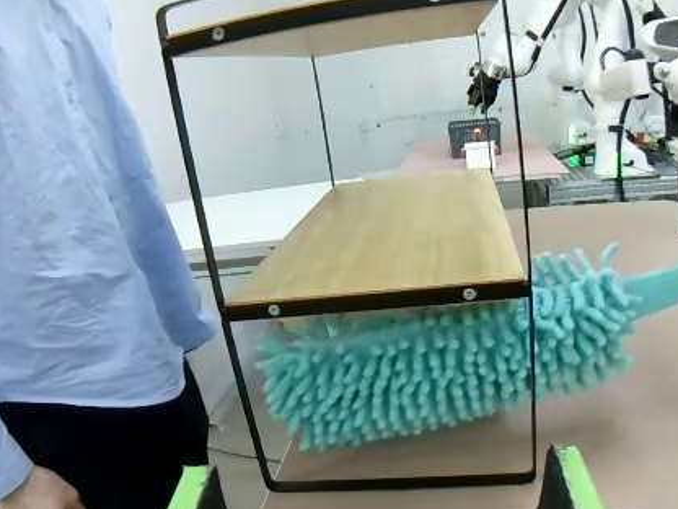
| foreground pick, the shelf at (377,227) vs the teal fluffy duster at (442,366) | teal fluffy duster |
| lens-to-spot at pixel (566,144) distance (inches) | 95.0 |
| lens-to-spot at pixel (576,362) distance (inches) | 14.3 |
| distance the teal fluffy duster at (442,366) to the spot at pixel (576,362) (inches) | 3.6 |
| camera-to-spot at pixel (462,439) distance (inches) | 18.1 |
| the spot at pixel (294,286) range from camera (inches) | 15.7 |
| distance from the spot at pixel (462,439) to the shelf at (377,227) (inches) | 7.7 |
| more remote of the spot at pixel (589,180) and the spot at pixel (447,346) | spot at pixel (589,180) |
